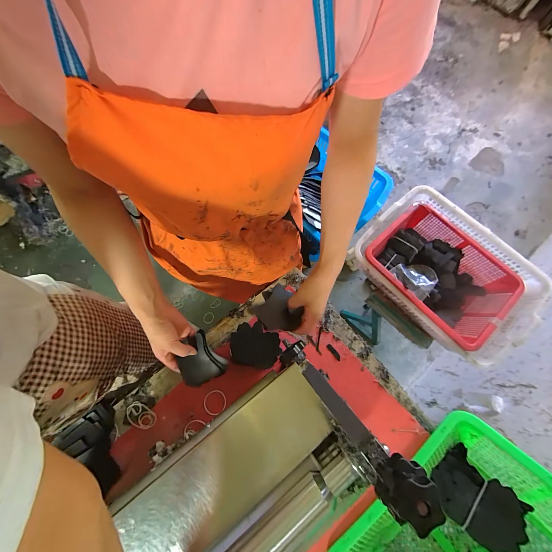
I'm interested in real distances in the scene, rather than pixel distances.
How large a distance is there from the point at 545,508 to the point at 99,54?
0.797 meters

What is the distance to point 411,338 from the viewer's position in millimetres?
761

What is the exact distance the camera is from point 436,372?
1068 mm

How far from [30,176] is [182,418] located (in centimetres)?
150.8

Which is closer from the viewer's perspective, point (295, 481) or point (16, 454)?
point (16, 454)

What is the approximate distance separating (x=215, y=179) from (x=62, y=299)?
14.81 inches

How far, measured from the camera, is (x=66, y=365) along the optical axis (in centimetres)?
36.7

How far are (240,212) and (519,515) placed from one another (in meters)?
0.640

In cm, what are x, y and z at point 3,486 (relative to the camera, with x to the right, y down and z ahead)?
(-14.6, 11.2, 12.6)

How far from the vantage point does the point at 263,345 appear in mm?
518

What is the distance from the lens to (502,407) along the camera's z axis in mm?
685

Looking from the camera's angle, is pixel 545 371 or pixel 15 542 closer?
pixel 15 542

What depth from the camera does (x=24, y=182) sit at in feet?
4.045

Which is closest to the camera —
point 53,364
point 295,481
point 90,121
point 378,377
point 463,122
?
point 90,121

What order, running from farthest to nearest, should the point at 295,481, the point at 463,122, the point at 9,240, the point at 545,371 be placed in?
the point at 463,122, the point at 9,240, the point at 545,371, the point at 295,481

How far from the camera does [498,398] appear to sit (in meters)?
0.718

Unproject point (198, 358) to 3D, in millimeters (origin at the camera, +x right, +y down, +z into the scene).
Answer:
(-145, 153, 440)

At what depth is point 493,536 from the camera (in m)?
0.391

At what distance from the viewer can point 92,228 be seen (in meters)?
0.341

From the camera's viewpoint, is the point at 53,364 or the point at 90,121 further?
the point at 53,364

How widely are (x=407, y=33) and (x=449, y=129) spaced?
190.3 cm

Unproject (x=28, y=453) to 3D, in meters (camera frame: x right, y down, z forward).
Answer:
(-0.152, 0.109, 0.146)

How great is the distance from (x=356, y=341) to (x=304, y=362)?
0.238 m
